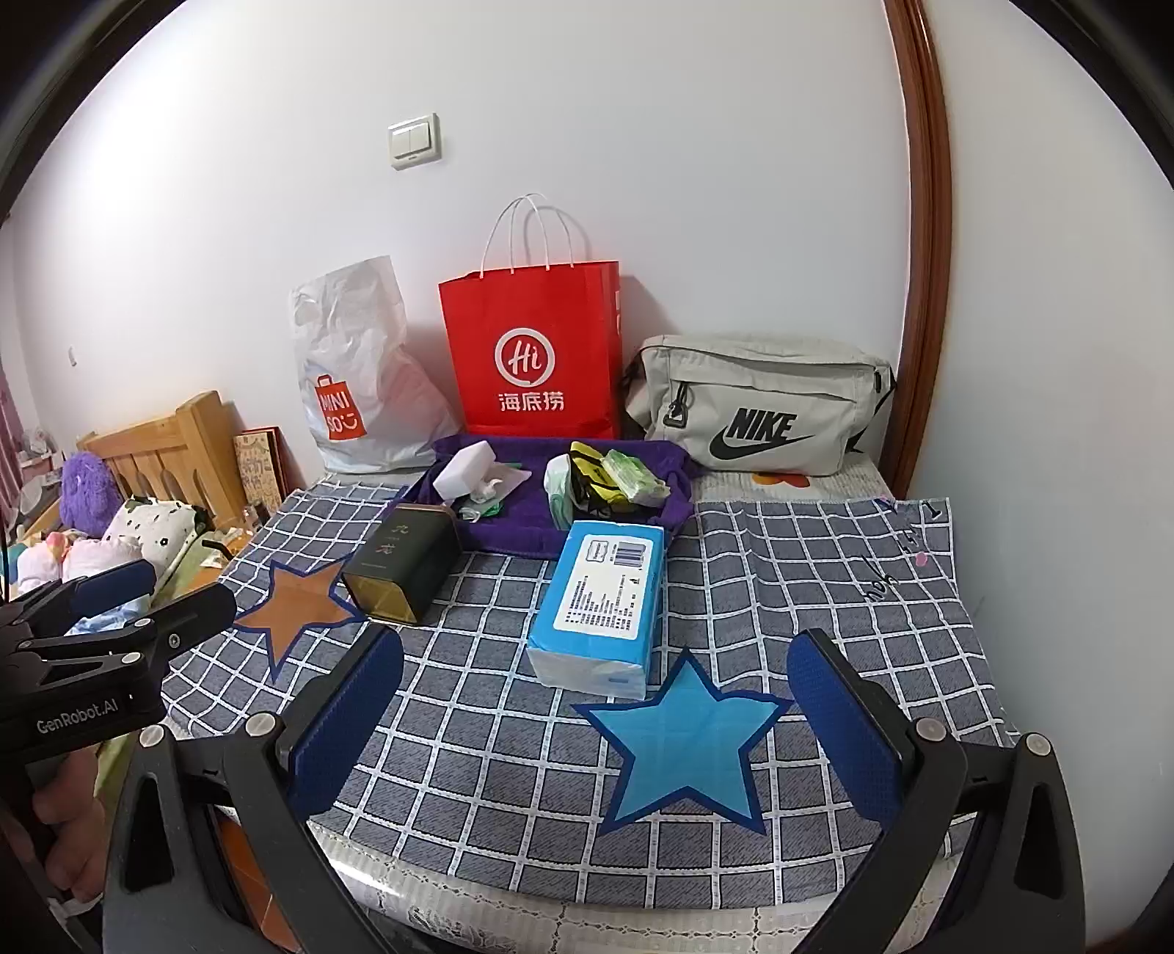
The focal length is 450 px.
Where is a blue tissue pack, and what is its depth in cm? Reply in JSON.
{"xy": [588, 641], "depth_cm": 32.6}
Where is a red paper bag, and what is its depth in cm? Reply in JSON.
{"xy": [532, 336], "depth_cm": 57.5}
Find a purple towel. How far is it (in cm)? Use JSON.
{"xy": [503, 538], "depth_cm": 48.0}
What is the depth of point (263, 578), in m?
0.463
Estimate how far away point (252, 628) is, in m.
0.396
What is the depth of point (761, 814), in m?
0.244
